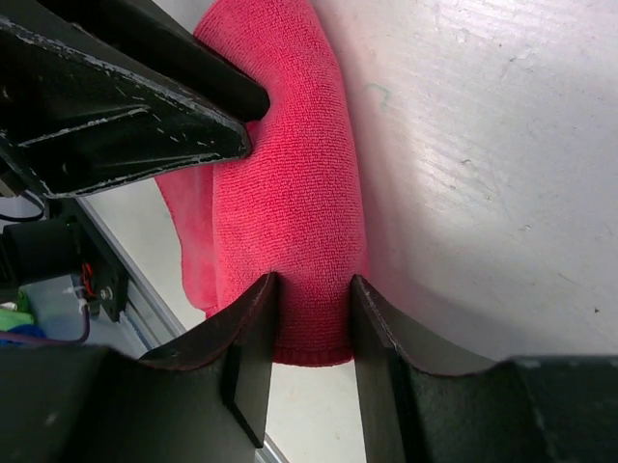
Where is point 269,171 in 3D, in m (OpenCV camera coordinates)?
(-0.017, -0.024, 0.138)

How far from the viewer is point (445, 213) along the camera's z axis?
14.3cm

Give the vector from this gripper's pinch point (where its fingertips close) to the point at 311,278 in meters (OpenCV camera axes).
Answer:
(-0.001, -0.003, -0.013)

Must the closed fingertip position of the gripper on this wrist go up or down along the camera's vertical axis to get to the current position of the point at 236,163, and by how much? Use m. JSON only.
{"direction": "up", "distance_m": 0.046}

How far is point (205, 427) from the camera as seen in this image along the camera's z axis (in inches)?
2.39

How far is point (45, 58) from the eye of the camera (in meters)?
0.115

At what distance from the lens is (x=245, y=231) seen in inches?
5.62

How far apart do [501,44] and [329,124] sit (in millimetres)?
61

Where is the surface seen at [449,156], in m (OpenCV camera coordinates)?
(0.048, -0.029, 0.138)

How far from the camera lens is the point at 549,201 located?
4.69 inches

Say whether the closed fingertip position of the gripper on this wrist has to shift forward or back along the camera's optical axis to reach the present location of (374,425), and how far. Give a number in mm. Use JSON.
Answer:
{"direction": "back", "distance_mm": 65}

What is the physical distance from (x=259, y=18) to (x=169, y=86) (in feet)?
0.156

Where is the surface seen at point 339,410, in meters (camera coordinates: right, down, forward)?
(0.012, 0.094, 0.205)

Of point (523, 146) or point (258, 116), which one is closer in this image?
point (523, 146)

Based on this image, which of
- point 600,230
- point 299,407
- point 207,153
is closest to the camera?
point 600,230

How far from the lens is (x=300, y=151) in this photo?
5.40 inches

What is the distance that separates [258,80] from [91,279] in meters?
0.353

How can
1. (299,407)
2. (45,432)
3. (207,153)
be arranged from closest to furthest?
(45,432) < (207,153) < (299,407)

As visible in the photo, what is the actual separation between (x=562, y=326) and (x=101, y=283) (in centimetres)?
40.4

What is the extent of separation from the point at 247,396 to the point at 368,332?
0.034 metres

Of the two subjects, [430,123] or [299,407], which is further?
[299,407]

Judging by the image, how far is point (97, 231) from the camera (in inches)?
15.28

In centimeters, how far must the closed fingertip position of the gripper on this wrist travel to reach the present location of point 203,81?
9.1

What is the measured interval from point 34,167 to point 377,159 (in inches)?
5.11

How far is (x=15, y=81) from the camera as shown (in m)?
0.122

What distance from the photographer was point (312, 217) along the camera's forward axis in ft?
0.448
